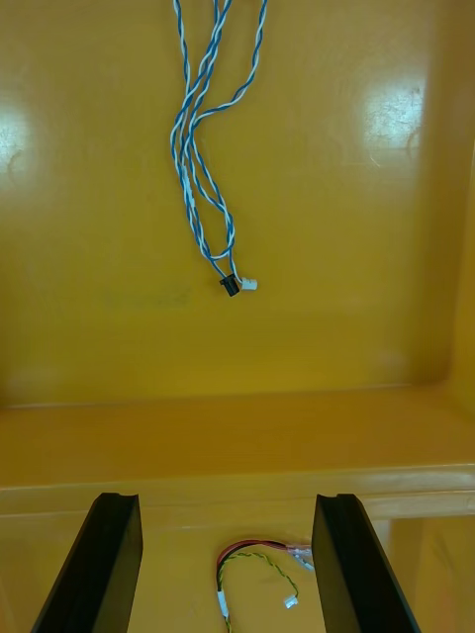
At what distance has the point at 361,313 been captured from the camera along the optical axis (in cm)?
22.3

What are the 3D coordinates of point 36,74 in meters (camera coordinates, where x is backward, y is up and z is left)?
(-0.185, 0.116, 0.092)

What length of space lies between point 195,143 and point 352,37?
0.291ft

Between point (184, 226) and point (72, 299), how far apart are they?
7.5cm

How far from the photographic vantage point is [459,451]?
184 mm

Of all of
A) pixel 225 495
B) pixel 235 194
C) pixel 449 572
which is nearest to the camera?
pixel 225 495

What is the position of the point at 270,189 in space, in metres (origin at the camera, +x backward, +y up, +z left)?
(-0.202, 0.066, -0.021)

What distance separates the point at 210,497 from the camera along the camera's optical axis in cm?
18.0

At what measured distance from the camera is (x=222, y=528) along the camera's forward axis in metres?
0.27

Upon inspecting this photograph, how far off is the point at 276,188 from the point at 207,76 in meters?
0.06

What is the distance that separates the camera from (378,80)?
0.615 ft

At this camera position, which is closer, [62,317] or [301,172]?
[301,172]

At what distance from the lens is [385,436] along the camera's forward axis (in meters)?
0.20

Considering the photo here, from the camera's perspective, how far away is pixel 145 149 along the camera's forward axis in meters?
0.20

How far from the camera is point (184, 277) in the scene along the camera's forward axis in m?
0.21

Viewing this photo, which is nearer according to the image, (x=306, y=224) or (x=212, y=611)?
(x=306, y=224)

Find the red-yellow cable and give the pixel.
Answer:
[244, 545]

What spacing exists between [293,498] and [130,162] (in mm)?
184
